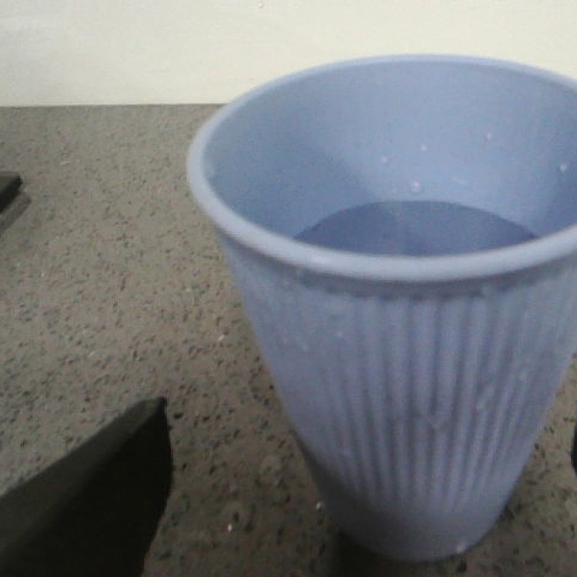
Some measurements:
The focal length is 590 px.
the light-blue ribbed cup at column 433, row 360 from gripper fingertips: 1.3 inches
